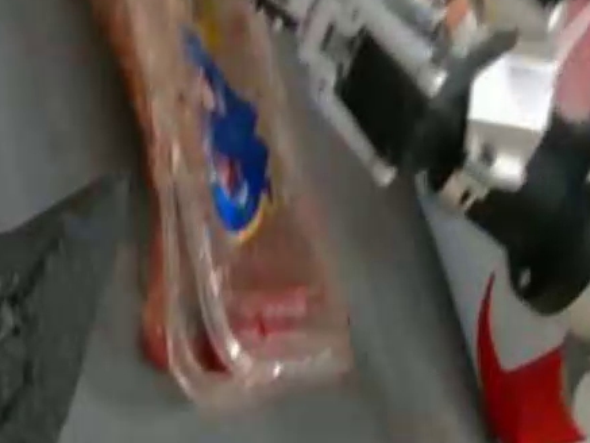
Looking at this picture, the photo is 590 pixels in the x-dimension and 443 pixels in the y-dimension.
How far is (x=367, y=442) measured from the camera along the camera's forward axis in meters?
0.310

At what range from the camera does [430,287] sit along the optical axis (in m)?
0.462

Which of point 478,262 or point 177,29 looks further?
point 478,262

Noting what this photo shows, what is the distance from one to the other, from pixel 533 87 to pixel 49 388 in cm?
18.3

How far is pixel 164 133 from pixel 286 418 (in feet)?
0.328

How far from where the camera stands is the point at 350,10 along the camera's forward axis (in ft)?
0.748

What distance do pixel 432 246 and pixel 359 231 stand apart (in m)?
0.128

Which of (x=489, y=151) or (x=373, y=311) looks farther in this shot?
(x=373, y=311)

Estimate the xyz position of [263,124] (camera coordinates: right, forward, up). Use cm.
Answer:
(-1.2, 27.3, 3.0)

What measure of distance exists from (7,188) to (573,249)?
0.654 ft

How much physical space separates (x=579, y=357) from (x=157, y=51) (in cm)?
20.3

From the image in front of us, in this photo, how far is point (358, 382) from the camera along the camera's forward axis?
12.69 inches

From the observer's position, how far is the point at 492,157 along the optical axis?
0.766ft

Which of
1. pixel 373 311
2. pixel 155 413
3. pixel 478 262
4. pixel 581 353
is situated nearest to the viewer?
pixel 155 413

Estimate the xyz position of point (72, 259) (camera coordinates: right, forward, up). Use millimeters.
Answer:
(-37, 111, -5)

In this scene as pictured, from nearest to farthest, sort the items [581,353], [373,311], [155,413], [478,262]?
1. [155,413]
2. [581,353]
3. [373,311]
4. [478,262]

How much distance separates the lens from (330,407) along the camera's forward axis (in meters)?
0.293

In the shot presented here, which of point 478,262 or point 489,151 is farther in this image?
point 478,262

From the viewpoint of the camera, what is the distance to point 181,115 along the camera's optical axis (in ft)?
0.730

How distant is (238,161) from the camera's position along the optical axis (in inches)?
9.78

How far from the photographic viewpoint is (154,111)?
0.734 ft

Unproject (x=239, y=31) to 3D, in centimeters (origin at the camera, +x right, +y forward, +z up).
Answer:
(-2.3, 28.1, 6.1)

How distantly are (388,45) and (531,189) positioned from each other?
7.1 cm
